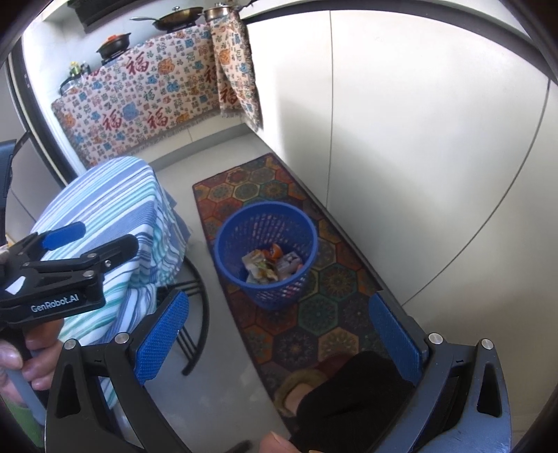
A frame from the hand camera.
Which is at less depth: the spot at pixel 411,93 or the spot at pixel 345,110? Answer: The spot at pixel 411,93
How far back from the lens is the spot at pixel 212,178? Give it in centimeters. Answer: 106.1cm
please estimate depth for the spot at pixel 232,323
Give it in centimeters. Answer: 62.1cm
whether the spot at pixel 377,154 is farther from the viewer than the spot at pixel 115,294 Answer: Yes
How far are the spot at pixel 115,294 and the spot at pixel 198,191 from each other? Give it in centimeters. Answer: 85.3cm
